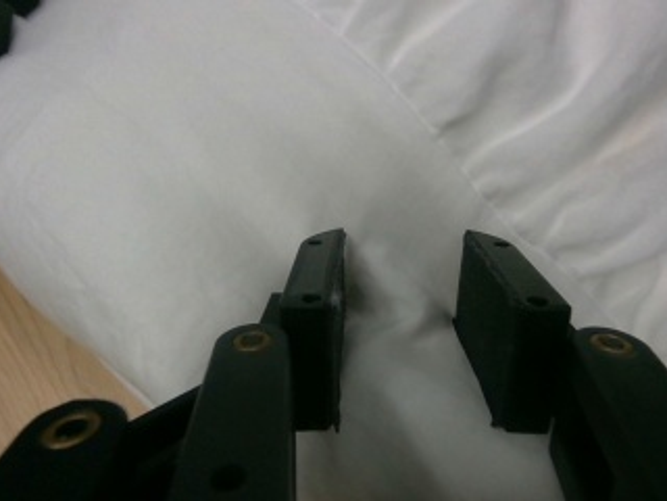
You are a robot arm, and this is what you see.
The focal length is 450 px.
Q: Please tell me the depth of the spot at pixel (x=136, y=216) as seen from the camera.
A: 128 mm
Q: Which is closer to where the photo was taken from, the spot at pixel (x=40, y=272) or the spot at pixel (x=330, y=55)?
A: The spot at pixel (x=40, y=272)
Q: please estimate depth for the spot at pixel (x=634, y=220)
A: 119 mm
Q: Need depth of the spot at pixel (x=392, y=220) from the camera.
A: 128 mm
Q: Which is closer to the camera if you compare the spot at pixel (x=595, y=228) and the spot at pixel (x=30, y=115)?
A: The spot at pixel (x=595, y=228)
